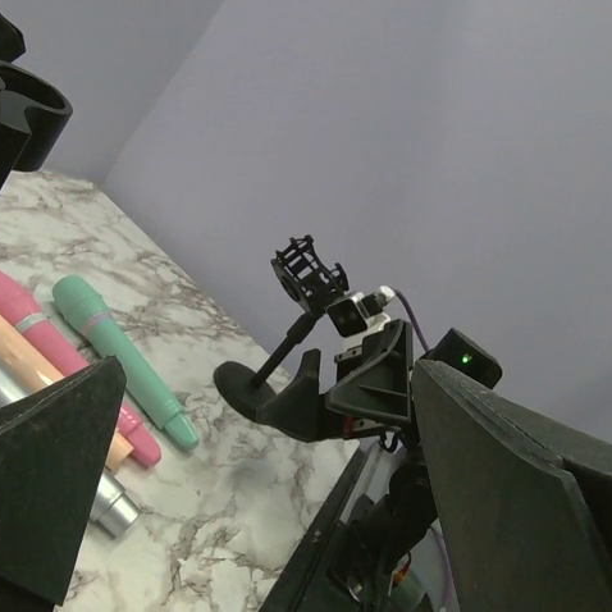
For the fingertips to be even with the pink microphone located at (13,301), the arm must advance 0.216 m.
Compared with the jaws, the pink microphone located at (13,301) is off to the left.
